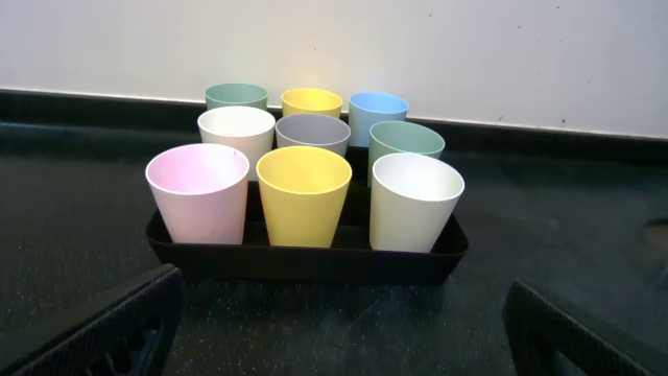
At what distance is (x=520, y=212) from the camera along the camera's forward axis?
0.40 m

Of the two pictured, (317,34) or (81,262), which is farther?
(317,34)

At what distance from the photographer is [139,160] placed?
42.8cm

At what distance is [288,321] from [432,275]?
122 mm

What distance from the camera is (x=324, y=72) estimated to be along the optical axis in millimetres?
462

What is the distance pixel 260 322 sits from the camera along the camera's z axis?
249mm

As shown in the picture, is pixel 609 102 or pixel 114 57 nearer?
pixel 114 57

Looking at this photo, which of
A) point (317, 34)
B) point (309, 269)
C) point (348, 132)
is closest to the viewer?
point (309, 269)

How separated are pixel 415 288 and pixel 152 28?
442mm

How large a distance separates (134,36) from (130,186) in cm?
20.7

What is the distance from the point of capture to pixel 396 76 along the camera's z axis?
0.47m

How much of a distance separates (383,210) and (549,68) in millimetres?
380

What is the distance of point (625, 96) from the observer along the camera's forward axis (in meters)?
0.49

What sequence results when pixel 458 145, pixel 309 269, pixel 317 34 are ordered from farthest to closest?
pixel 458 145 → pixel 317 34 → pixel 309 269

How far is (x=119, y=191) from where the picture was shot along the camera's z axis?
0.37m

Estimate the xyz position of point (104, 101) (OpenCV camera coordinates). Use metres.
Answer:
(-0.314, -0.123, 0.474)

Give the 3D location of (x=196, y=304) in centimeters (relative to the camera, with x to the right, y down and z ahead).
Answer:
(-9.9, 8.8, 25.6)

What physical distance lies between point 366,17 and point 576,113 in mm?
351

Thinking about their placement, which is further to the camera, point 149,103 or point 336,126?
point 149,103

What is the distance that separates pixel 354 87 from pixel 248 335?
1.160ft

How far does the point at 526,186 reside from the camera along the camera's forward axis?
461mm

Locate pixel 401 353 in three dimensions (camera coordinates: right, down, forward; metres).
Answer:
(0.053, 0.116, 0.238)

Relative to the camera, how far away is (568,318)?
6.8 cm
